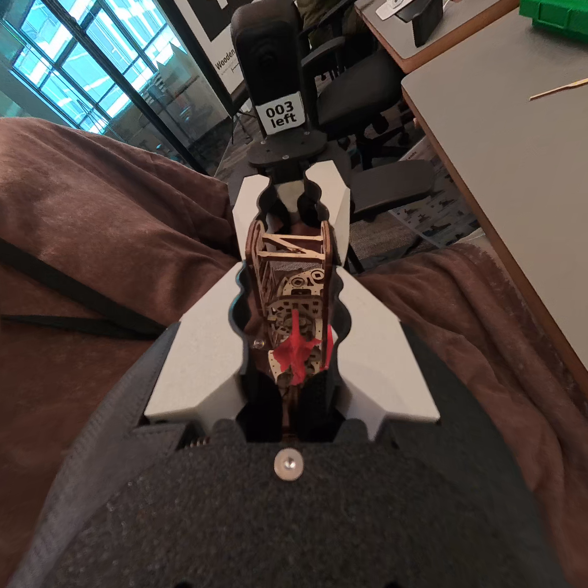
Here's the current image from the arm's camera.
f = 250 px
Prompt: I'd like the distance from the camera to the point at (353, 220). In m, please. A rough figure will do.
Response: 0.34 m.

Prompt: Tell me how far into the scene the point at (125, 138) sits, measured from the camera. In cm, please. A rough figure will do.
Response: 367 cm.

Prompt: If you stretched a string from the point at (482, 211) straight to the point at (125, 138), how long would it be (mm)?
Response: 4869 mm.

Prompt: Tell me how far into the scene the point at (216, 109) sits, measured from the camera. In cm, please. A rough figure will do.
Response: 376 cm.

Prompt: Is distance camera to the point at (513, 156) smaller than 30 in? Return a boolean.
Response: True

